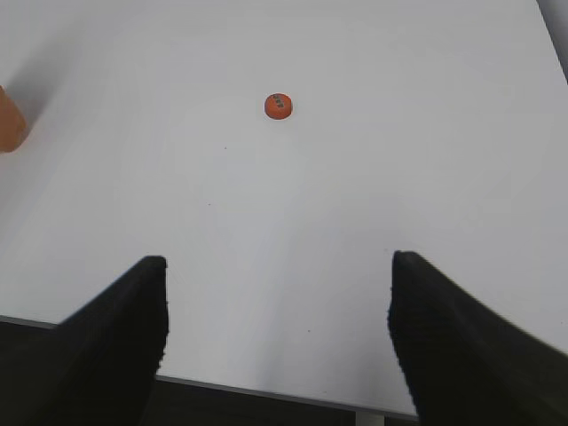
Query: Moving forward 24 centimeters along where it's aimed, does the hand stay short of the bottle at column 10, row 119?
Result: yes
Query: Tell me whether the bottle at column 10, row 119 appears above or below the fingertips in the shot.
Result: above
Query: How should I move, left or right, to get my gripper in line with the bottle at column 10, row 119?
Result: left
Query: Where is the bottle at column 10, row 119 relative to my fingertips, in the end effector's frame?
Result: left 25.8 centimeters, down 3.5 centimeters, forward 32.8 centimeters
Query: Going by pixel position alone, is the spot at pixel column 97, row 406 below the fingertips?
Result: yes
